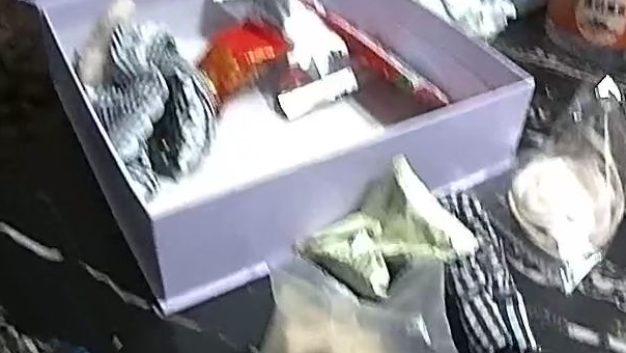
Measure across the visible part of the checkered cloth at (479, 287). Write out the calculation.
Actual size ~ 3.0 cm
Edge pixels: (447, 297), (512, 279)
Size in the image = sqrt((512 - 447)**2 + (297 - 279)**2) = 67 px
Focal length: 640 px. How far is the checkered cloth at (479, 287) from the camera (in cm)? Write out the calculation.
Distance from the camera = focal length * actual size / size in the image = 640 * 3.0 / 67 = 28.7 cm
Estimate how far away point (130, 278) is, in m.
0.295
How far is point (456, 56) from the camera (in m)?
0.379
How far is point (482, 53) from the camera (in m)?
0.359
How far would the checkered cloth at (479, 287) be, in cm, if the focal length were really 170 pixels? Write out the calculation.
Distance from the camera = focal length * actual size / size in the image = 170 * 3.0 / 67 = 7.6 cm
